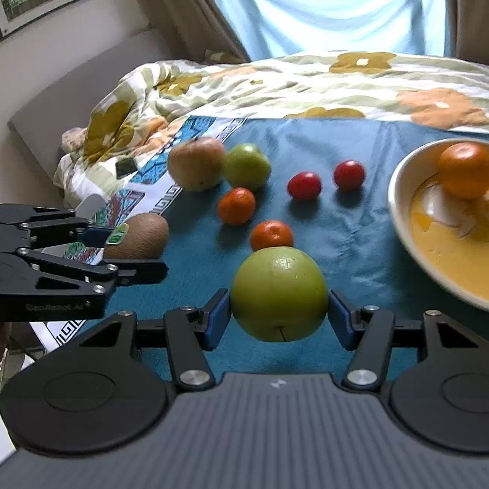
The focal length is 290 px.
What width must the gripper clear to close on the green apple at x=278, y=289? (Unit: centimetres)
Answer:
4.6
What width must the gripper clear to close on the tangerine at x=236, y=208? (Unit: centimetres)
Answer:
4.0
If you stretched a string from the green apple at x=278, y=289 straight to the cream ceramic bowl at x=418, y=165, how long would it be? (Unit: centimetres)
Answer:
20.9
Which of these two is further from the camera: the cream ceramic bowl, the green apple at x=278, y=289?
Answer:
cream ceramic bowl
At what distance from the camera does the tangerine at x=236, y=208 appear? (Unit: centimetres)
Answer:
27.2
